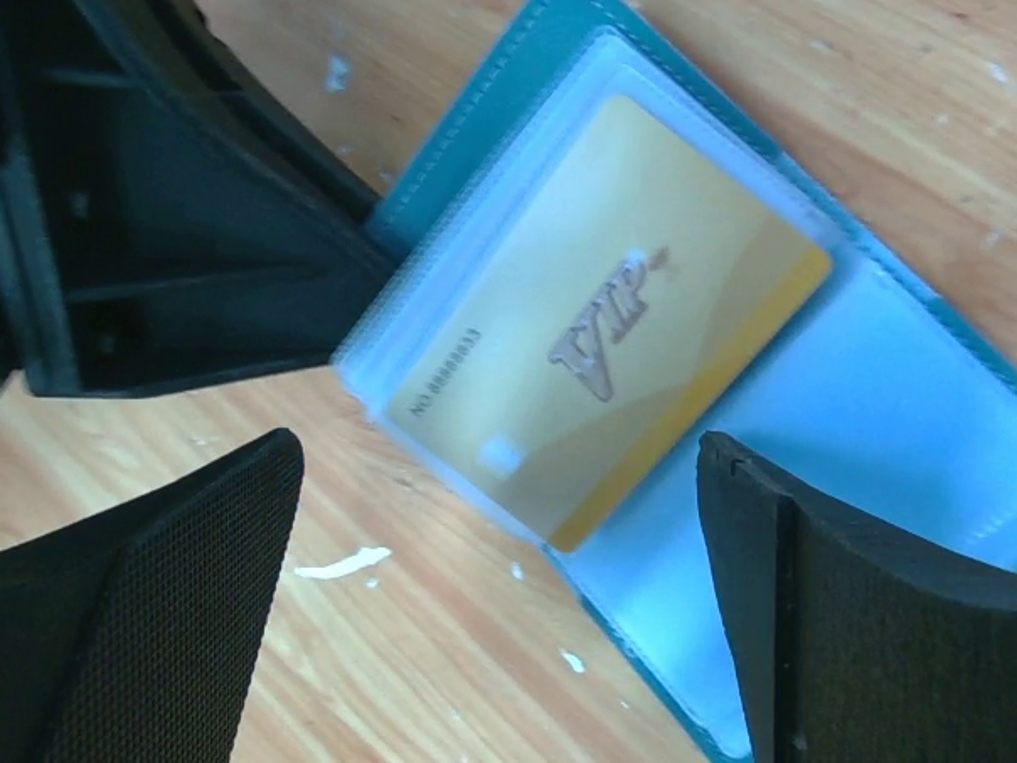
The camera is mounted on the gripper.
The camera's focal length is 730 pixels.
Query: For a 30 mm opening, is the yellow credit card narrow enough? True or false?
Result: false
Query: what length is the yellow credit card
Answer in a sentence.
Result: Tip to tip, the yellow credit card measures about 83 mm.
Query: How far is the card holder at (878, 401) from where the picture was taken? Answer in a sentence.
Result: The camera is separated from the card holder at (878, 401) by 142 mm.
